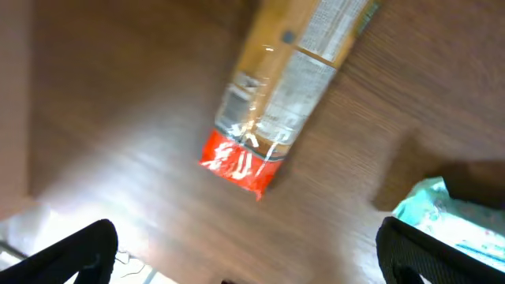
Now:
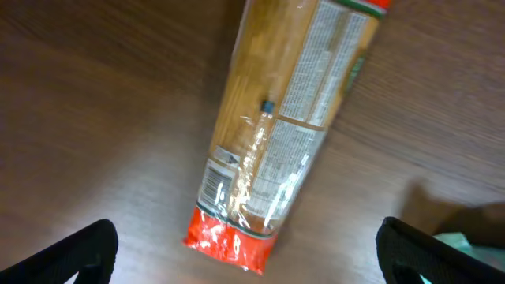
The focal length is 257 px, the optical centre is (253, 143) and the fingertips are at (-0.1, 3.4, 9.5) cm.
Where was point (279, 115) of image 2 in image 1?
[297, 46]
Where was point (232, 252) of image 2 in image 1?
[237, 171]
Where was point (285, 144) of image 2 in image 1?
[298, 74]
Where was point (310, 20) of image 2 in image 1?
out of view
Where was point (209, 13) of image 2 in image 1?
out of view
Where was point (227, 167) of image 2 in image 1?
[245, 91]
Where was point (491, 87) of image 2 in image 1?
[494, 47]
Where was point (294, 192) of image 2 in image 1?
[301, 123]
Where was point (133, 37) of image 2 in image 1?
out of view
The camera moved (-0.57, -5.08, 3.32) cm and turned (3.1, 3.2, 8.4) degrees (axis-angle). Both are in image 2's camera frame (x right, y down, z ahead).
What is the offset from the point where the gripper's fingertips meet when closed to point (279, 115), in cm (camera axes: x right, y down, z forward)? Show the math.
In image 1: (297, 46)
Lens distortion: small
Without the rotation = (297, 46) rotated by (-3.1, -3.2, -8.4) degrees = (268, 58)
Shift in y = 58 - 115 = -57 px
Pixels from centre = 58 - 143 = -85 px
Depth = (focal length * move down - pixels from centre * move ahead) / shift = (257 * (-5.08) - (-85) * 3.32) / (-57) = (-1305.56 - (-282.2)) / (-57) = -1023.36 / (-57) = 18.0 cm
Right of the camera = (x - centre x) * depth / focal length = (279 - 253) * 18.0 / 257 = 1.8 cm
Down from the camera = (y - centre y) * depth / focal length = (115 - 143) * 18.0 / 257 = -2.0 cm
From the fingertips = (right, down, depth) - fingertips = (1.8, -2.0, 18.0) - (-0.1, 3.4, 9.5) = (1.9, -5.4, 8.5) cm
Between the fingers? no
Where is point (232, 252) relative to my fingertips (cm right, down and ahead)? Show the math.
In image 1: (237, 171)
Lens distortion: small
Without the rotation = (237, 171) rotated by (-3.1, -3.2, -8.4) degrees = (228, 188)
Shift in y = 188 - 252 = -64 px
Pixels from centre = 188 - 143 = 45 px
Depth = (focal length * move down - pixels from centre * move ahead) / shift = (257 * (-5.08) - 45 * 3.32) / (-64) = (-1305.56 - 149.4) / (-64) = -1454.96 / (-64) = 22.7 cm
Right of the camera = (x - centre x) * depth / focal length = (232 - 253) * 22.7 / 257 = -1.9 cm
Down from the camera = (y - centre y) * depth / focal length = (252 - 143) * 22.7 / 257 = 9.6 cm
From the fingertips = (right, down, depth) - fingertips = (-1.9, 9.6, 22.7) - (-0.1, 3.4, 9.5) = (-1.8, 6.2, 13.2) cm
Between the fingers? no
